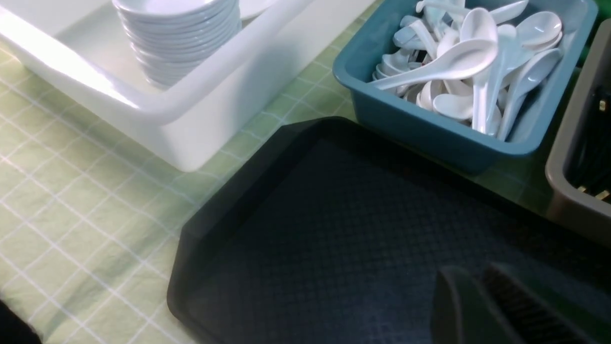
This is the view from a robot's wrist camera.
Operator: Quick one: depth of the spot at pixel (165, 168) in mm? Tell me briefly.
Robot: Depth: 531 mm.
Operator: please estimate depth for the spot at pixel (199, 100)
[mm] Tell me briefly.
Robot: Close to 425 mm.
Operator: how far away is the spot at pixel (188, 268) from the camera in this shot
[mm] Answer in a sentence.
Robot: I'd say 441 mm.
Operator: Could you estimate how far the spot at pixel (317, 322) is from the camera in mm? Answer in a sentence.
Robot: The spot at pixel (317, 322) sits about 421 mm away.
